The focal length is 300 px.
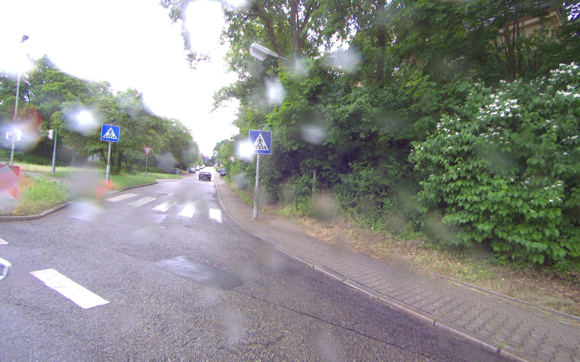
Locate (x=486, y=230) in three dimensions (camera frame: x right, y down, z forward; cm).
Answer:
(356, 72, 543)

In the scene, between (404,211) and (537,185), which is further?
(404,211)

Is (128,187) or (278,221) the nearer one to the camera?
(278,221)

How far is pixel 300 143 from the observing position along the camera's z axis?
10244mm

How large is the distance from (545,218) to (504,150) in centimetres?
123

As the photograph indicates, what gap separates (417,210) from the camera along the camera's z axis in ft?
25.0

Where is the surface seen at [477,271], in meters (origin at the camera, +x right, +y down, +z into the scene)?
(3.57, 1.53, 5.73)

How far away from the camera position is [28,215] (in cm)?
685

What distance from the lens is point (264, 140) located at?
11.0 metres

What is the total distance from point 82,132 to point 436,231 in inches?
860

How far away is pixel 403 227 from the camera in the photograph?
26.9ft

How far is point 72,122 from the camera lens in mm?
17977

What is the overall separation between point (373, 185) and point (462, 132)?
3.04 meters

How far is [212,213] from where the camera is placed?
39.1ft

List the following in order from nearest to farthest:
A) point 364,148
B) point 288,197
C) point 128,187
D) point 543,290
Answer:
point 543,290
point 364,148
point 288,197
point 128,187

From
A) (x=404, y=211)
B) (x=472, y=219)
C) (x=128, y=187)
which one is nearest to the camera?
(x=472, y=219)

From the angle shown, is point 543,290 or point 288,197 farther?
point 288,197

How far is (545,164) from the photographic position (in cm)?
489

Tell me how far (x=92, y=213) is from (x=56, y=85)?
126ft

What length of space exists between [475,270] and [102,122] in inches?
858

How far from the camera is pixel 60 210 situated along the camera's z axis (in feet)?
27.4

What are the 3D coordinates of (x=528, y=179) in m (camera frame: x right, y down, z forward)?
(4.19, -0.17, 5.26)

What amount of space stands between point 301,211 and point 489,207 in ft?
21.1
